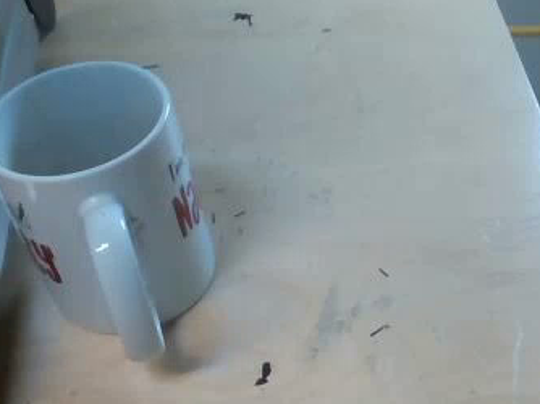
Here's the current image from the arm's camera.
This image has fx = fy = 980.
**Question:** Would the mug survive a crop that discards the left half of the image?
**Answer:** no

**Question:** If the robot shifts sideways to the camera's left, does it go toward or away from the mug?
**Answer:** toward

